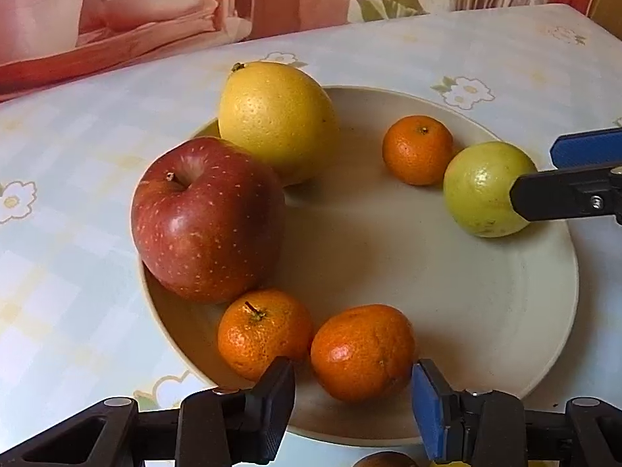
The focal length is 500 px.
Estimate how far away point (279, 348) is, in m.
0.17
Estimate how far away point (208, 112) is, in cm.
28.6
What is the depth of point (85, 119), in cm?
27.3
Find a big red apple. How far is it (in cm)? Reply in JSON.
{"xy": [207, 203], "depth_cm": 16.0}
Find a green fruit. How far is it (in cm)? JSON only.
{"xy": [482, 174], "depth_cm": 21.3}
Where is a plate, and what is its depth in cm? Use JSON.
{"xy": [489, 307], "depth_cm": 21.6}
